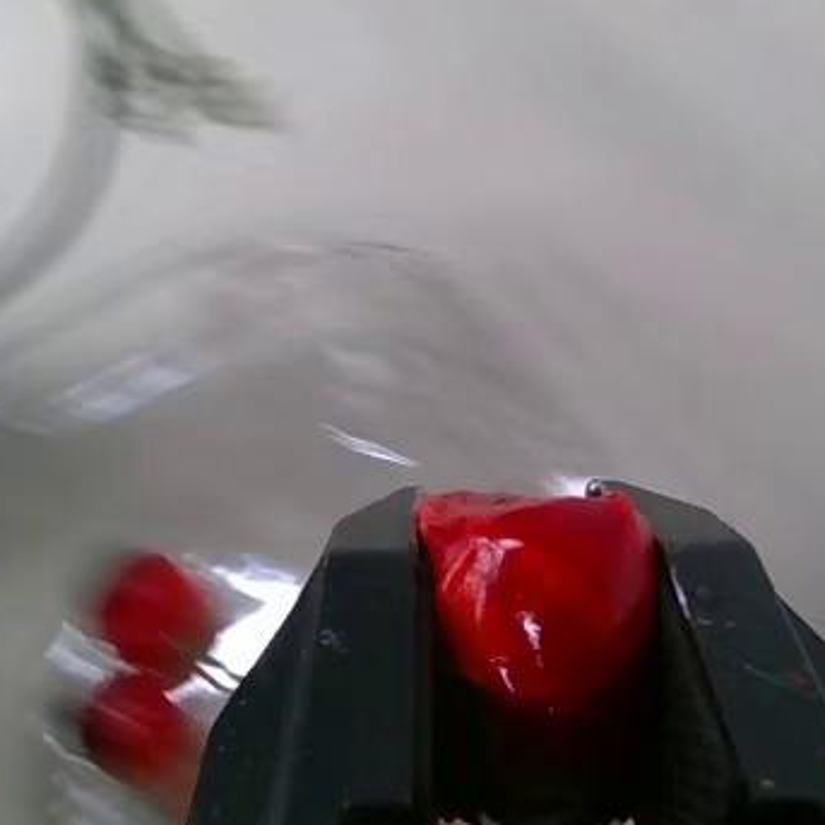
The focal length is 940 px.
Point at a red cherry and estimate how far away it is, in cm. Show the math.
Pixel: (152, 616)
Edges: (110, 587), (202, 648)
Size in pixels = sqrt((202 - 110)**2 + (648 - 587)**2) = 110 px
Actual size ~ 2.9 cm
Distance from the camera = focal length * actual size / size in pixels = 940 * 2.9 / 110 = 24.8 cm
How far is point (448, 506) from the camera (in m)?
0.08
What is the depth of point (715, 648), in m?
0.06
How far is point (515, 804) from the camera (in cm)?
7.1
